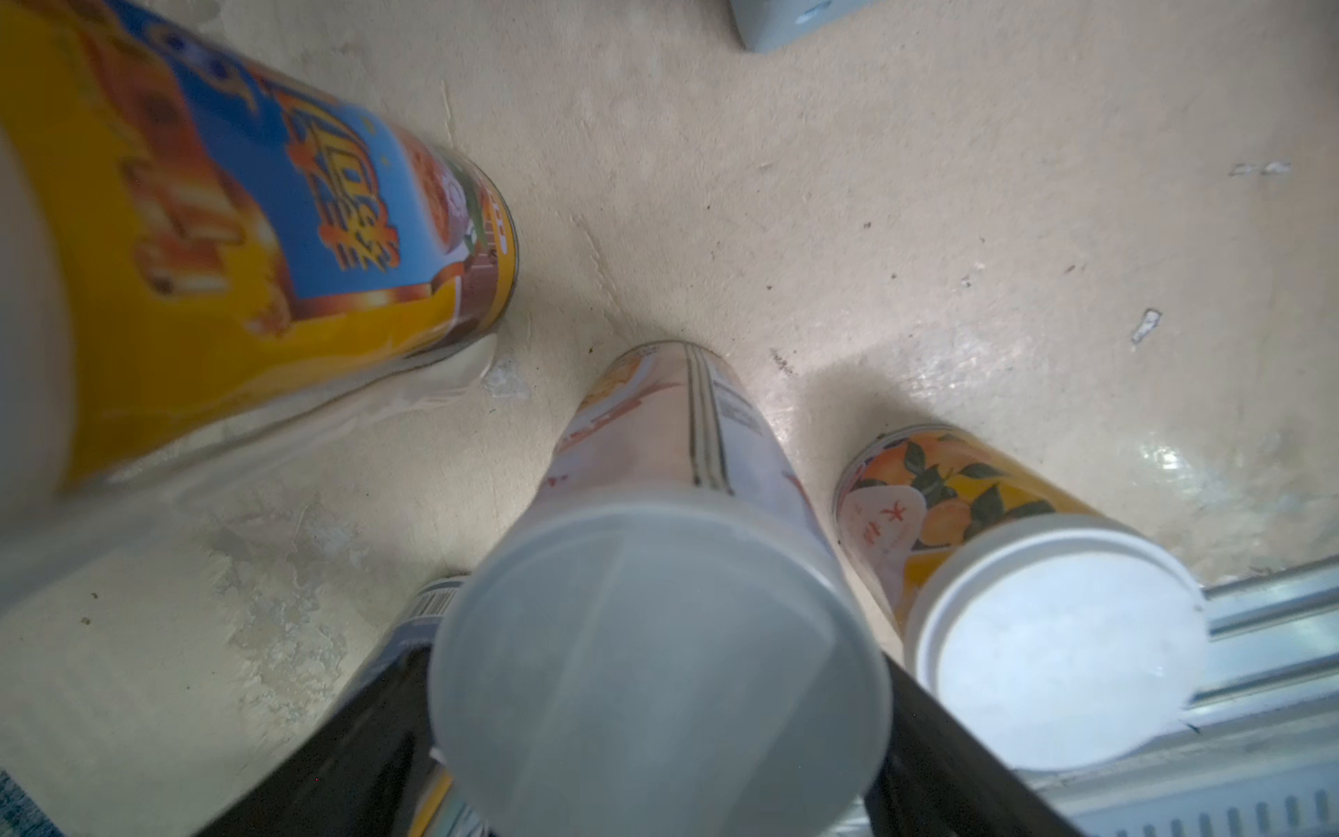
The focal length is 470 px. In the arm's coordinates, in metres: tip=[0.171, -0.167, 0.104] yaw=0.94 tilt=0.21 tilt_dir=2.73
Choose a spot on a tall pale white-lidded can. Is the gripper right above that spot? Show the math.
Tall pale white-lidded can: pixel (658, 651)
Going straight down, the gripper lands at: (660, 478)
Gap right in the picture ≈ 0.002 m
Gap up in the picture ≈ 0.029 m (as if seen from straight overhead; perspective puts the point's pixel below the landing spot)
Picture right, in the arm's axes = (cos(yaw), sin(yaw)) = (cos(0.94), sin(0.94)) = (0.590, 0.808)
Picture up, in the arm's axes = (-sin(yaw), cos(yaw)) = (-0.808, 0.590)
Move = gap right × picture right + gap up × picture up = 0.002 × (0.590, 0.808) + 0.029 × (-0.808, 0.590) = (-0.022, 0.019) m
Goal = tip + move = (0.171, -0.167) + (-0.022, 0.019) = (0.149, -0.148) m
Length of the move = √((-0.022)² + 0.019²) = 0.029 m
Lined up (within 0.02 m)? 0.029 ≥ 0.02, so no
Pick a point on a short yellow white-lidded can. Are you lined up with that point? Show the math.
Short yellow white-lidded can: pixel (1049, 639)
Going straight down, the gripper lands at: (660, 478)
Gap right in the picture ≈ 0.091 m
Gap up in the picture ≈ -0.004 m
Picture right, in the arm's axes = (cos(yaw), sin(yaw)) = (cos(0.94), sin(0.94)) = (0.590, 0.808)
Picture up, in the arm's axes = (-sin(yaw), cos(yaw)) = (-0.808, 0.590)
Move = gap right × picture right + gap up × picture up = 0.091 × (0.590, 0.808) + (-0.004) × (-0.808, 0.590) = (0.057, 0.071) m
Goal = tip + move = (0.171, -0.167) + (0.057, 0.071) = (0.228, -0.096) m
Length of the move = √(0.057² + 0.071²) = 0.091 m
Lined up (within 0.02 m)? 0.091 ≥ 0.02, so no
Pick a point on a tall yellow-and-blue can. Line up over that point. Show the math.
Tall yellow-and-blue can: pixel (252, 237)
Going straight down, the gripper lands at: (660, 478)
Gap right in the picture ≈ -0.052 m
Gap up in the picture ≈ 0.078 m
Picture right, in the arm's axes = (cos(yaw), sin(yaw)) = (cos(0.94), sin(0.94)) = (0.590, 0.808)
Picture up, in the arm's axes = (-sin(yaw), cos(yaw)) = (-0.808, 0.590)
Move = gap right × picture right + gap up × picture up = -0.052 × (0.590, 0.808) + 0.078 × (-0.808, 0.590) = (-0.094, 0.004) m
Goal = tip + move = (0.171, -0.167) + (-0.094, 0.004) = (0.077, -0.163) m
Length of the move = √((-0.094)² + 0.004²) = 0.094 m
Lined up before the move (within 0.02 m)? 0.094 ≥ 0.02, so no
